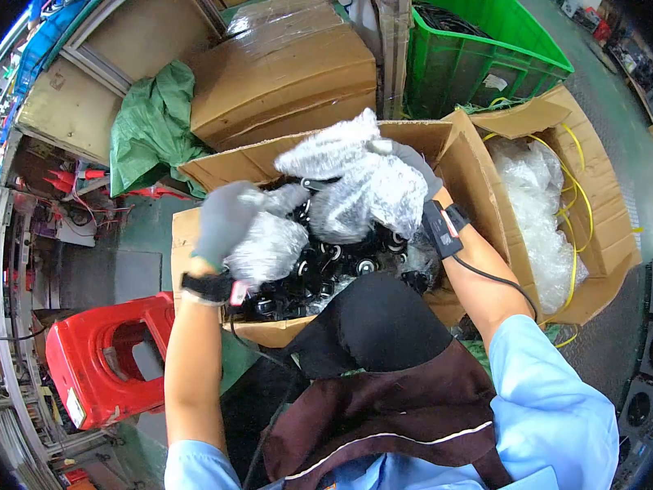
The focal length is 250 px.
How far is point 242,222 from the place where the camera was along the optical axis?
318mm

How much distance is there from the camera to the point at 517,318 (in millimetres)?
224

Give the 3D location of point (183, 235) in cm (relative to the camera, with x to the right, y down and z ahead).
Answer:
(-34.3, -2.4, 53.4)

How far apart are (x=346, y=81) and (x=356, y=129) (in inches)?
9.04

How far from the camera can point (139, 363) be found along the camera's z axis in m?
0.738

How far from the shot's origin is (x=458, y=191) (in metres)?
0.392

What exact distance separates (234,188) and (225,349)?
0.639 metres

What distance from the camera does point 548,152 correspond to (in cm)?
41.6

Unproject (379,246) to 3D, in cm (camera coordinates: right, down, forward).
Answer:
(12.1, 0.3, 57.1)

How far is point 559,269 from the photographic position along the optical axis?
38.4 centimetres

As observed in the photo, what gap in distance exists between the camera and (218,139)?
47.6 cm

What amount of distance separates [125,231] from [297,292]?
38.36 inches

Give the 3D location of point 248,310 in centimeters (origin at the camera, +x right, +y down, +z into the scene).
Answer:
(-17.6, 14.7, 53.2)

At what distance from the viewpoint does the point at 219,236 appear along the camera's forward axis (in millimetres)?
296

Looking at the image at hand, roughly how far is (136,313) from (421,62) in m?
1.063

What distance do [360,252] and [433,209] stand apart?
0.289 m

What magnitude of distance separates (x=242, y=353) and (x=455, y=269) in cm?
68.1

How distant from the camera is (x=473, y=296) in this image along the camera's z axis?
0.278 m
